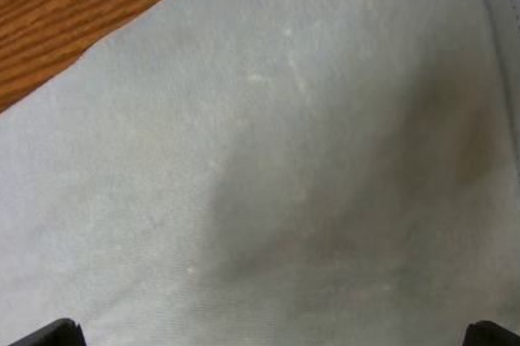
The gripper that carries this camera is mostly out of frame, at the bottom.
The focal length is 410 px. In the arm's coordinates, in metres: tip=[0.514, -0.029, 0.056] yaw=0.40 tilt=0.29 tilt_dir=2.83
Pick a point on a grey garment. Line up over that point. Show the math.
Grey garment: at (296, 186)
Spot straight below the gripper: (308, 250)
Offset right in the picture ≈ -0.005 m
Offset up in the picture ≈ 0.024 m
Picture right, in the arm's axes = (cos(yaw), sin(yaw)) = (cos(0.40), sin(0.40)) = (0.921, 0.389)
Picture up, in the arm's axes = (-sin(yaw), cos(yaw)) = (-0.389, 0.921)
Move = offset right × picture right + offset up × picture up = -0.005 × (0.921, 0.389) + 0.024 × (-0.389, 0.921) = (-0.014, 0.020) m
New position = tip + move = (0.514, -0.029) + (-0.014, 0.020) = (0.500, -0.009) m
Distance to move = √((-0.014)² + 0.020²) = 0.024 m
Lined up to begin with (within 0.02 m)? 0.024 ≥ 0.02, so no
